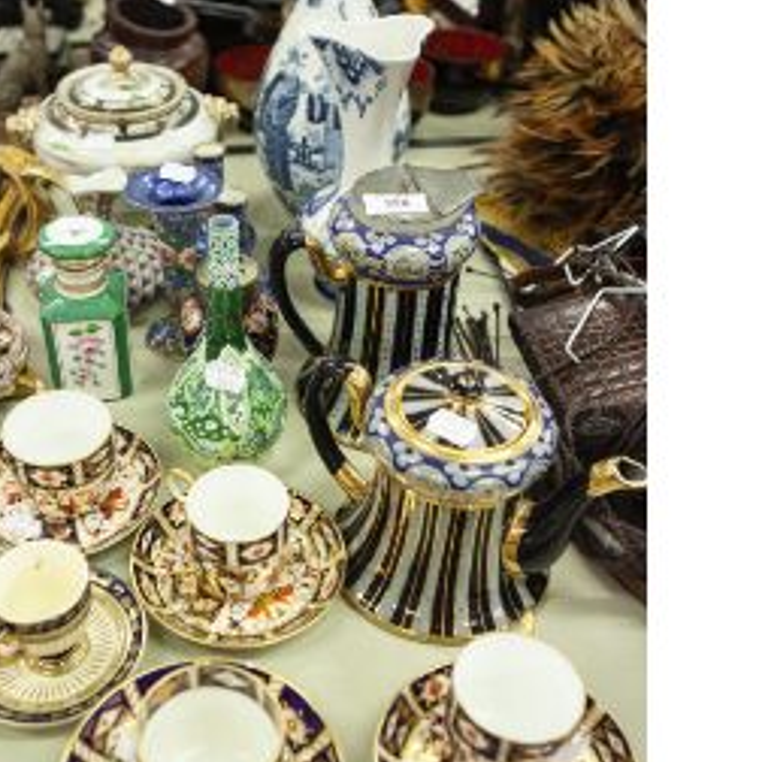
Prompt: How distant is the small green vase located at (225, 370) from the gilded teacup located at (213, 757)?
A. 6.6 in B. 10.9 in
Response: B

Prompt: What's the distance to the spot at (137, 512) from the camera position?
A. 16.6 in B. 36.6 in
Response: B

Prompt: For this image, is the gilded teacup located at (213, 757) less than 70 in away from the camera?
A. No B. Yes
Response: B

Prompt: The spot at (494, 579) and the gold and navy coffee pot located at (449, 494): distance?
A. 8.7 in B. 5.5 in C. 2.2 in D. 3.4 in
Response: D

